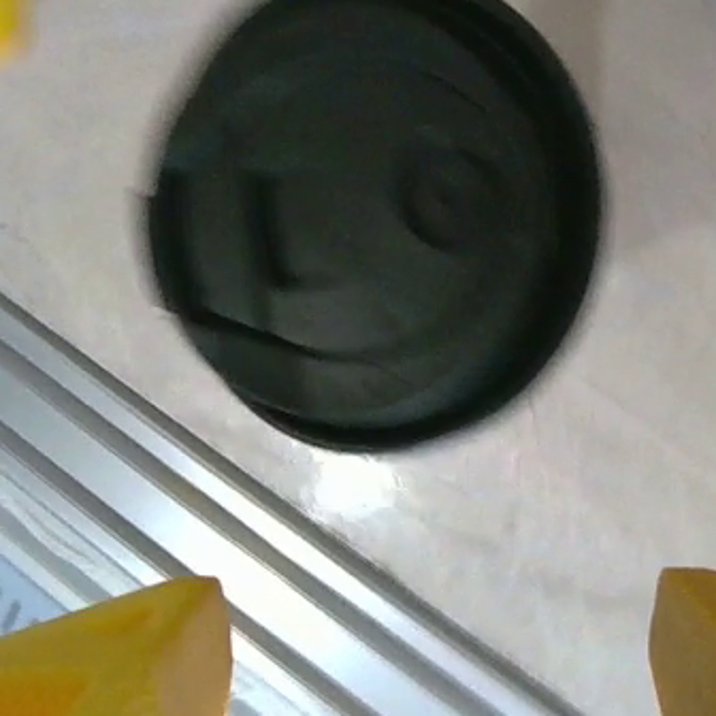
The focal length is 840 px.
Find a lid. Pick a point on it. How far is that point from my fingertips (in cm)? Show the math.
Where the fingertips would meet: at (438, 621), depth ≈ 9.3 cm
Lid: at (371, 229), depth ≈ 14.0 cm
Ahead = object depth − fingertip depth = 14.0 − 9.3 = 4.7 cm
Right of the fingertips ≈ -1.0 cm
Down from the fingertips ≈ -4.8 cm
Distance = √(ahead² + right² + down²) = √(4.7² + (-1.0)² + (-4.8)²) = 6.8 cm
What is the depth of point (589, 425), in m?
0.26
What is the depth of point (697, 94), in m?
0.24
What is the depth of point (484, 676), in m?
0.28
